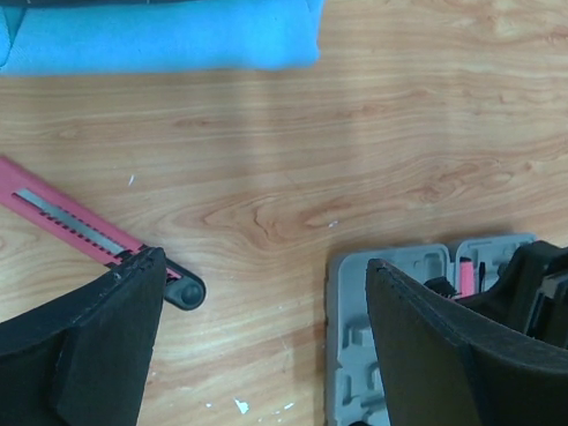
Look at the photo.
[request] Is the distance from the camera to pixel (62, 118) smaller than the distance from the camera to pixel (505, 179)? Answer yes or no.
[reply] yes
[request] nearer the camera? pixel (122, 356) or pixel (334, 261)
[reply] pixel (122, 356)
[request] Distance of pixel (140, 139) from the lens? Use cm. A rough figure will do.
[reply] 29 cm
[request] How far does the camera sit from pixel (380, 157)? Use cm. A rough figure will do.
[reply] 39 cm
